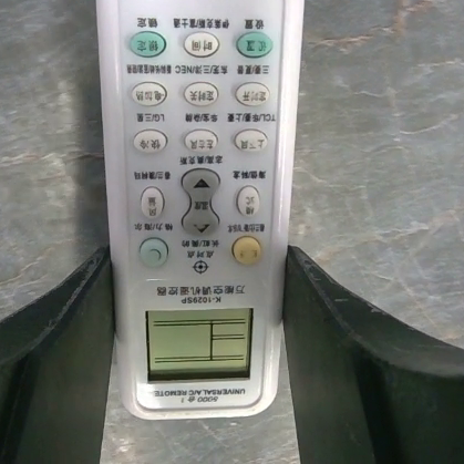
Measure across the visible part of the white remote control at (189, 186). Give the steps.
Physical span ~ 4.8 cm
Edges: (106, 186), (290, 186)
Apparent span = 290 - 106 = 184 px
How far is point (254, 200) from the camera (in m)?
0.125
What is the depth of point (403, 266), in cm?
16.1
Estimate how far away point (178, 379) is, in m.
0.140
